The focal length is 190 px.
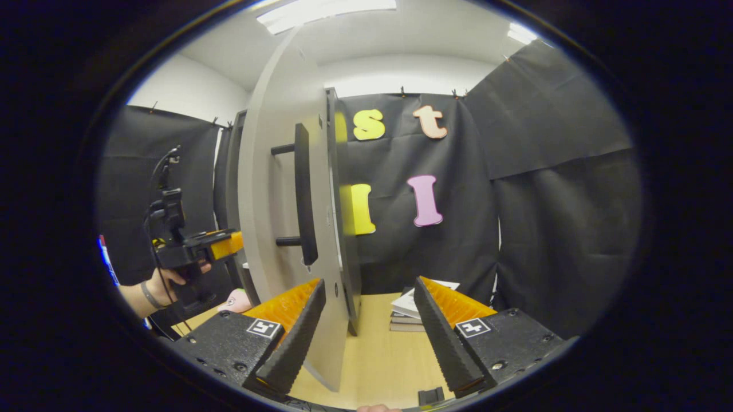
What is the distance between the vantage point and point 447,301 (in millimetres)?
101

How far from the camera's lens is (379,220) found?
107.9 cm

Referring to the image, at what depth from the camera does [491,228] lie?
1037mm

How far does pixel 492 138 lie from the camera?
0.93m

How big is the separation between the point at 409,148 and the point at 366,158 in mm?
280

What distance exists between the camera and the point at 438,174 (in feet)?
3.53

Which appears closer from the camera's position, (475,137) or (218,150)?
(218,150)

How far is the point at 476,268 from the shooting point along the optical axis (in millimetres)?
1043

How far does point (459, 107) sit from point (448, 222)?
986 millimetres

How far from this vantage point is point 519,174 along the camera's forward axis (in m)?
0.80

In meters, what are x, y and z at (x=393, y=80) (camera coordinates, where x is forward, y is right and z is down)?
(1.119, 0.209, -1.190)

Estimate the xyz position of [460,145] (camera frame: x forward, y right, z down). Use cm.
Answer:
(106.8, 62.9, -50.2)

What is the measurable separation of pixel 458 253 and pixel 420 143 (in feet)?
2.76

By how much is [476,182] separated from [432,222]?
0.44 metres

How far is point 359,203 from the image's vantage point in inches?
42.31

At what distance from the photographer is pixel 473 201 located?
105.1 cm

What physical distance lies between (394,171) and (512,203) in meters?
0.79

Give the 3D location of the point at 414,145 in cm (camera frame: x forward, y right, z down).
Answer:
(108.1, 29.8, -47.5)

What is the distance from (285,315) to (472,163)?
4.272ft

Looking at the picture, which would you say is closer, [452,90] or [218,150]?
[218,150]
